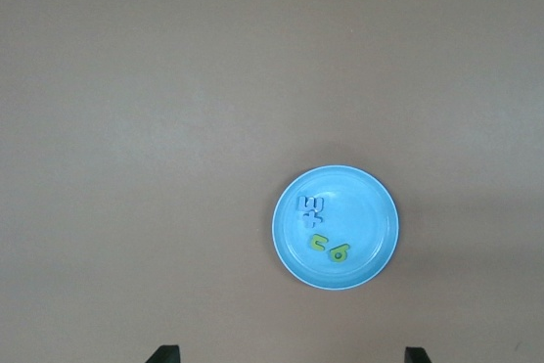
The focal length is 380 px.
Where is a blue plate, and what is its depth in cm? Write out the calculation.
Location: (367, 215)
Edges: (271, 227), (398, 227)
Span in the image = 398 - 271 = 127 px
True span ≈ 20.1 cm
Distance from the camera = focal length × true span / span in the image = 380 × 20.1 / 127 = 60.1 cm
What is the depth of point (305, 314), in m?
0.647
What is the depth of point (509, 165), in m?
0.619
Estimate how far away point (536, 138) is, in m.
0.613
